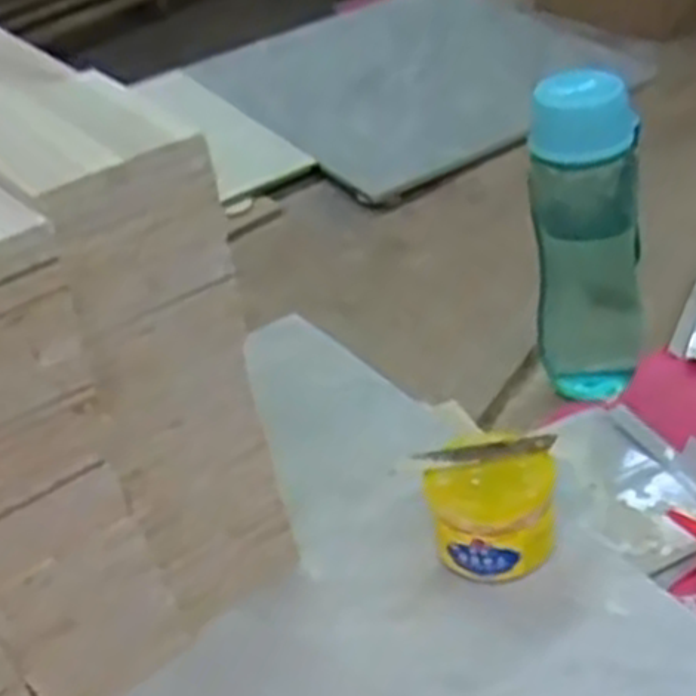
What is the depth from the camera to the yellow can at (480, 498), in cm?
67.1
